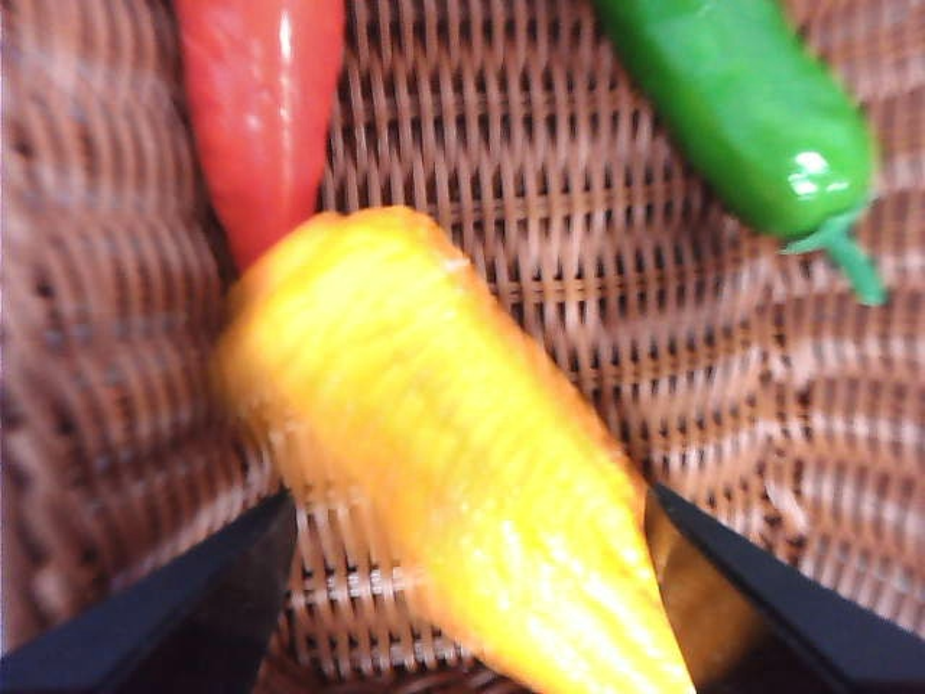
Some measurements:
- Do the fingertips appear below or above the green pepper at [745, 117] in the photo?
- below
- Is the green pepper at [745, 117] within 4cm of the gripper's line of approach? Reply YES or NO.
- NO
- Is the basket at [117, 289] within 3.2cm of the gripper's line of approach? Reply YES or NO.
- NO
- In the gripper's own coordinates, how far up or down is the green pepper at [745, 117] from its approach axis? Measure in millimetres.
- 68mm up
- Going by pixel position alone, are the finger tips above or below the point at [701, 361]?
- below
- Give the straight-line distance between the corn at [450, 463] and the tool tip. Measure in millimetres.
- 10mm
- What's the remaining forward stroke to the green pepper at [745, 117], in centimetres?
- 4.6cm
